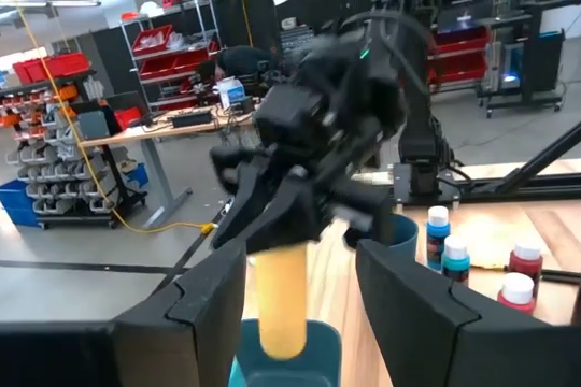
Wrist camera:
* **the red bottle at <525, 262> left/right of gripper:** right
* **wrist frame vert delta from the gripper axis to the yellow bottle at <282, 262> (centimetres; use signs: + is up):** -10
* **jaw tips to the yellow bottle at <282, 262> forward along the approach axis (centimetres):** 17
* **jaw tips to the blue bottle at <454, 257> forward along the approach axis (centimetres):** 29
* **Tool tip up/down in camera frame to the blue bottle at <454, 257>:** down
* **the blue bottle at <454, 257> horizontal offset from tool tip (centimetres; positive means right):** 22
* **axial distance tip to the red bottle at <525, 262> (centimetres):** 27
